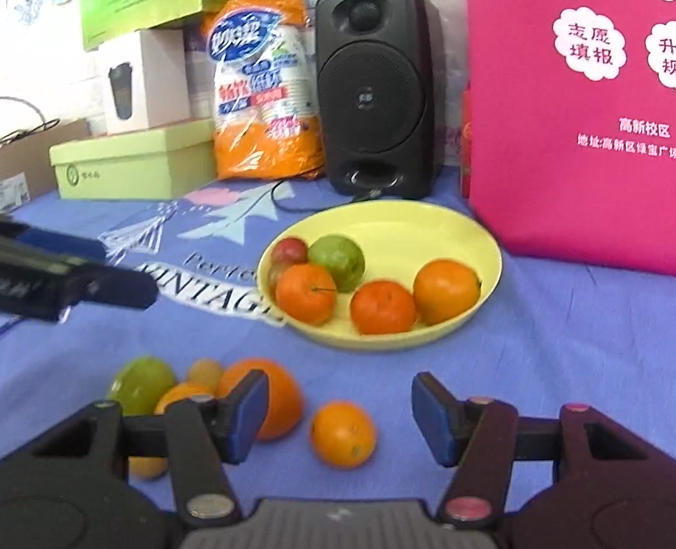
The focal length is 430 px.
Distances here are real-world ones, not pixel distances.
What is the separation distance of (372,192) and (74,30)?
2.354 ft

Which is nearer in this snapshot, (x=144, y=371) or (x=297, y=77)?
(x=144, y=371)

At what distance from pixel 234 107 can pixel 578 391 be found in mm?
503

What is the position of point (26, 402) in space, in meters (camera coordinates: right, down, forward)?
(-0.215, 0.089, 0.239)

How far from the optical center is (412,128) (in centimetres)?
42.4

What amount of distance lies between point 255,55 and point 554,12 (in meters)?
0.365

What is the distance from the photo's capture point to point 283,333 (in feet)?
0.974

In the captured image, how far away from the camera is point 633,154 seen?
0.964ft

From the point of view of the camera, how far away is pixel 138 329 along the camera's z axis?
12.23 inches

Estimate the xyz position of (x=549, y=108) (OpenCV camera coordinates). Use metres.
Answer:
(0.174, -0.135, 0.312)

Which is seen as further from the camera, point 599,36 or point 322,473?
point 599,36

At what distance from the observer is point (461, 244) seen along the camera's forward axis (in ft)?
1.189

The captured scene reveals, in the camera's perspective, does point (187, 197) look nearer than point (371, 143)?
No

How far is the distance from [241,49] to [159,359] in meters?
0.436

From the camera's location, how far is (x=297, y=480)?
0.192 meters

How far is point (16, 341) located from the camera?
0.980ft

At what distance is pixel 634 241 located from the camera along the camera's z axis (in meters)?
0.299
